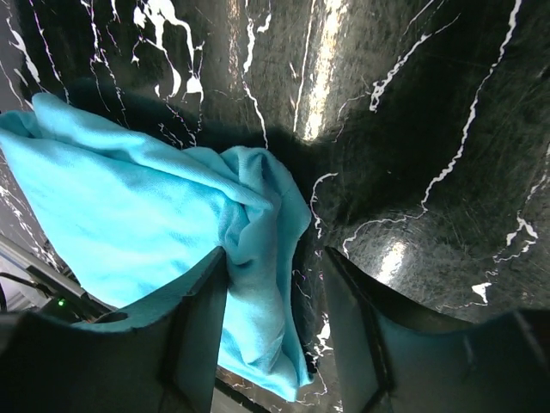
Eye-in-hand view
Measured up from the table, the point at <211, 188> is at 1.9 cm.
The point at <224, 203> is 2.1 cm above the table.
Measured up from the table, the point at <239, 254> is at 3.4 cm.
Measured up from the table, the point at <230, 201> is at 2.0 cm.
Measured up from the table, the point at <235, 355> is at 4.2 cm.
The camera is 10.9 cm above the table.
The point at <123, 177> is 2.7 cm above the table.
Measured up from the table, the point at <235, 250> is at 3.3 cm.
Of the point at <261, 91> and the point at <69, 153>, the point at <69, 153> is higher.
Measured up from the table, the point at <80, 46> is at 0.0 cm.
